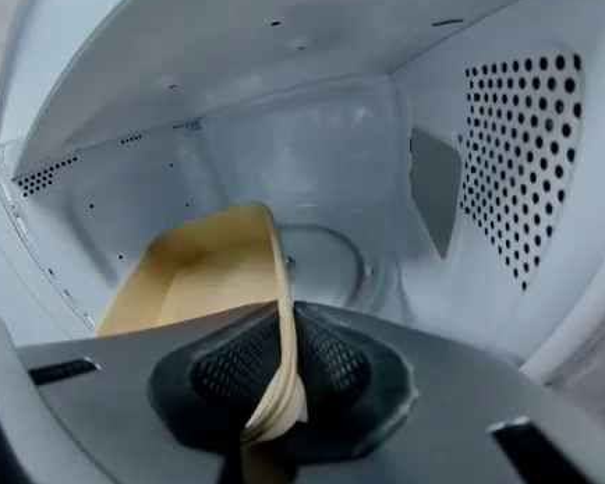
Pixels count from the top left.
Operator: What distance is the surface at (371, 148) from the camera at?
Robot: Depth: 251 mm.
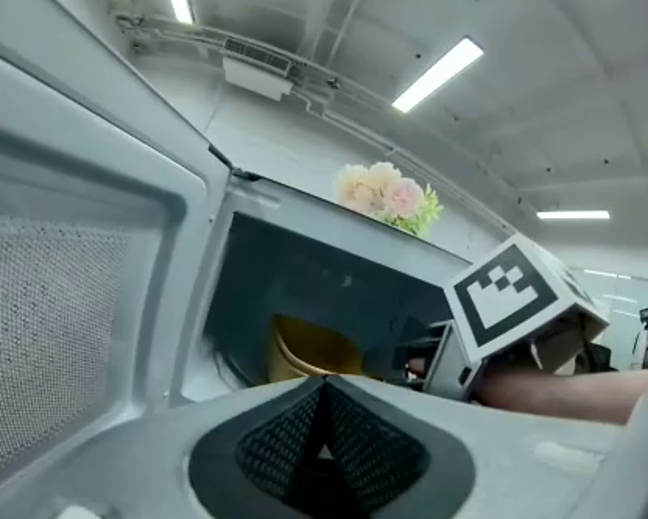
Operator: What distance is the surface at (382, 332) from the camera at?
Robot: Depth: 463 mm.
